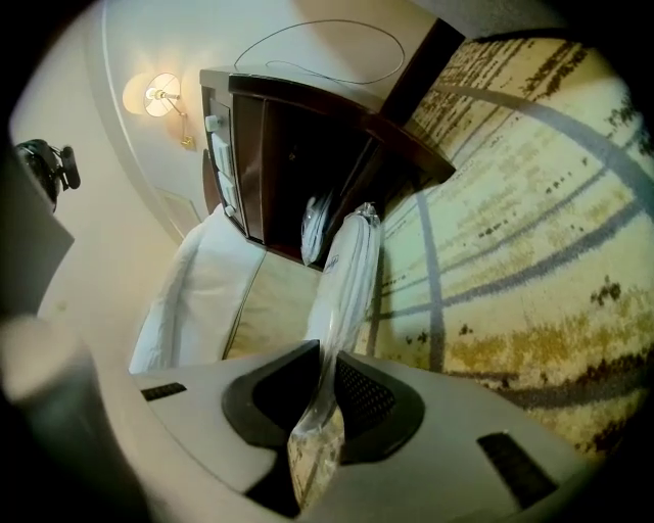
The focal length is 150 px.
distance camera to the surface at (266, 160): 26.0 centimeters
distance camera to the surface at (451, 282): 14.4 centimeters
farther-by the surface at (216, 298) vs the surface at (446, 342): 32.8 centimeters
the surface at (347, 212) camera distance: 32.6 centimeters
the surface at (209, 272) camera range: 47.5 centimeters
